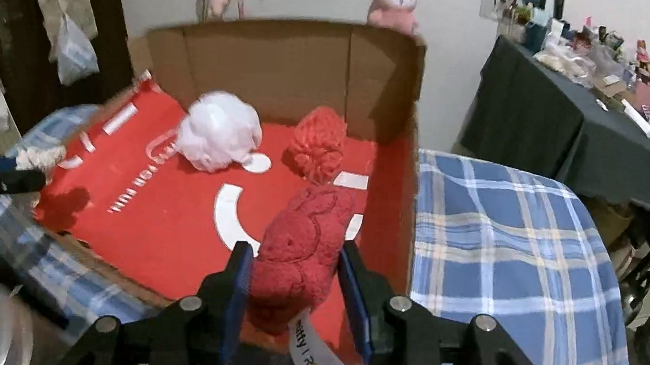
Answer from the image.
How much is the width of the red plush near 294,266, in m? 0.03 metres
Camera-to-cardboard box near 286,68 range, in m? 0.32 metres
